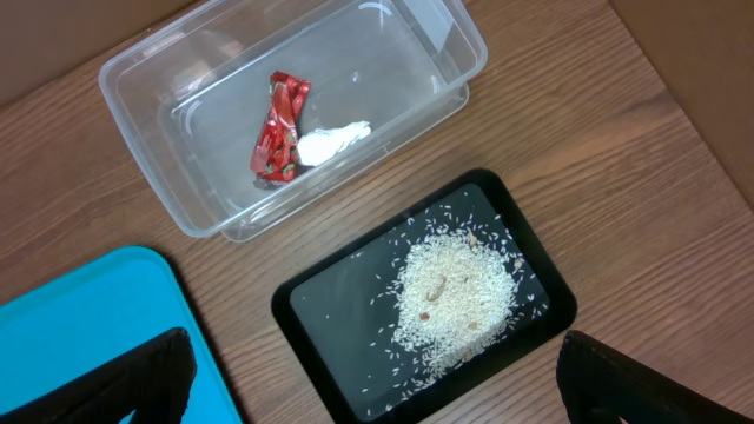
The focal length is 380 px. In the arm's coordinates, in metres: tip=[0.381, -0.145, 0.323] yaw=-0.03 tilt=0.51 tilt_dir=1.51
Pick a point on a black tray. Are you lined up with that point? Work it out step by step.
Black tray: pixel (331, 319)
Where the gripper would land: (369, 266)
Error right in the picture ≈ -0.041 m
Error up in the picture ≈ -0.059 m
Picture right, in the arm's axes = (cos(yaw), sin(yaw)) = (cos(-0.03), sin(-0.03)) = (1.000, -0.030)
Picture up, in the arm's axes = (-sin(yaw), cos(yaw)) = (0.030, 1.000)
Move = error right × picture right + error up × picture up = -0.041 × (1.000, -0.030) + (-0.059) × (0.030, 1.000) = (-0.043, -0.058) m
Target = tip + move = (0.381, -0.145) + (-0.043, -0.058) = (0.338, -0.203) m
Length of the move = √((-0.043)² + (-0.058)²) = 0.072 m
Lined up (within 0.02 m)? 0.072 ≥ 0.02, so no
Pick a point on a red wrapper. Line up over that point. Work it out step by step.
Red wrapper: pixel (273, 159)
Where the gripper would land: (369, 266)
Error right in the picture ≈ -0.100 m
Error up in the picture ≈ 0.111 m
Picture right, in the arm's axes = (cos(yaw), sin(yaw)) = (cos(-0.03), sin(-0.03)) = (1.000, -0.030)
Picture up, in the arm's axes = (-sin(yaw), cos(yaw)) = (0.030, 1.000)
Move = error right × picture right + error up × picture up = -0.100 × (1.000, -0.030) + 0.111 × (0.030, 1.000) = (-0.097, 0.114) m
Target = tip + move = (0.381, -0.145) + (-0.097, 0.114) = (0.284, -0.031) m
Length of the move = √((-0.097)² + 0.114²) = 0.150 m
Lined up to begin with (within 0.02 m)? 0.150 ≥ 0.02, so no
